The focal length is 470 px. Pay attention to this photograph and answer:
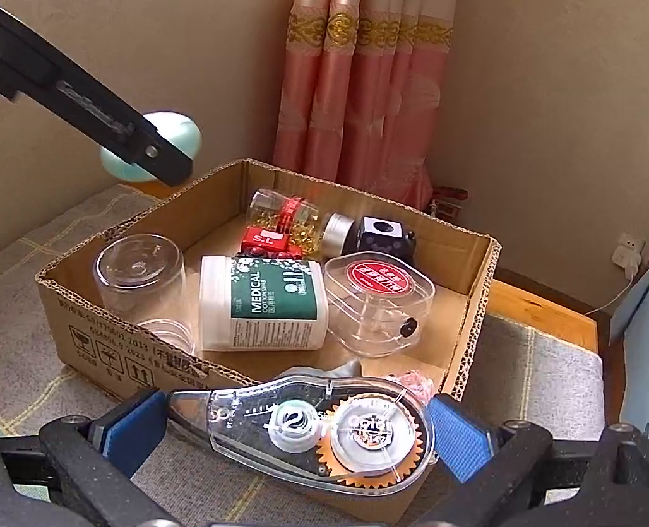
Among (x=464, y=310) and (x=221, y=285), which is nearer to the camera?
(x=221, y=285)

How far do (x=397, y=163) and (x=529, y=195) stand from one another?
1.662 feet

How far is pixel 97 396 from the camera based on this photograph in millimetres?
276

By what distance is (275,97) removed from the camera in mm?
806

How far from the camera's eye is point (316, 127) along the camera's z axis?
0.740m

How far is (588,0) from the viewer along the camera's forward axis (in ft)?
3.128

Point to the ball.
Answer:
[172,132]

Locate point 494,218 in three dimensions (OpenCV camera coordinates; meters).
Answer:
(0.516, -0.141, 1.358)

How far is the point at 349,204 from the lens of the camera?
0.420 meters

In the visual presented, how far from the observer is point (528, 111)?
3.852ft

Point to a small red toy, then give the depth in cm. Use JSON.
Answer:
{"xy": [269, 243], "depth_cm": 37.4}

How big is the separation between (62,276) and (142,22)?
0.355 metres

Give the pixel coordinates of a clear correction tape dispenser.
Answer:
(314, 435)

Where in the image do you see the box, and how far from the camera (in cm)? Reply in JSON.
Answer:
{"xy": [86, 322], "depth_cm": 24.3}

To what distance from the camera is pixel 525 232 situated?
133.5 centimetres

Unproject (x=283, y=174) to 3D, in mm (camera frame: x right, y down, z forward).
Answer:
(-38, -83, 433)

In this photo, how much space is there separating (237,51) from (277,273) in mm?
482

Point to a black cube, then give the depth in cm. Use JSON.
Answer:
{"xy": [380, 233], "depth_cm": 37.9}

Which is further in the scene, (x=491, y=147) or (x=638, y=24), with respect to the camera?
(x=491, y=147)

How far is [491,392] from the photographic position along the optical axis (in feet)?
1.092

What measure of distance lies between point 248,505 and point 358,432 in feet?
0.488

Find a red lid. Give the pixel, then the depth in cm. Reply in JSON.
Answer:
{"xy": [380, 300], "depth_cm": 31.7}

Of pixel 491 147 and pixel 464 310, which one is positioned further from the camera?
pixel 491 147
